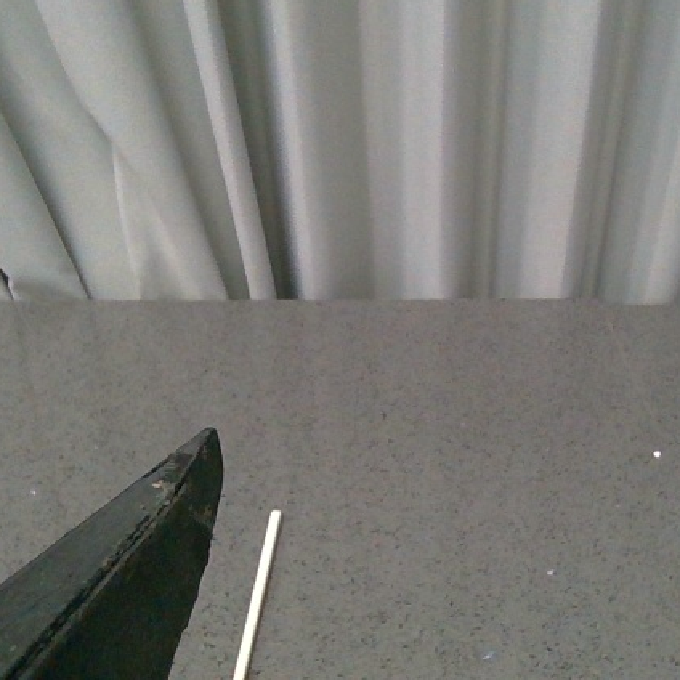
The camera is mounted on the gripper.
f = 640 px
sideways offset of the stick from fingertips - 4.3 in to the left
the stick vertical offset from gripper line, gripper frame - 11.1 in down
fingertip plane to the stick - 9.1 in
